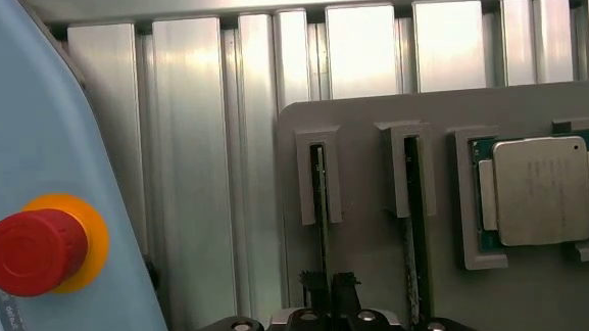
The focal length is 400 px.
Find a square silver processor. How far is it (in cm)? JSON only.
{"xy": [541, 172], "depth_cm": 16.1}
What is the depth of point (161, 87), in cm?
18.4
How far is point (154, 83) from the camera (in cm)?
18.5
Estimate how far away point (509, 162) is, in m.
0.161
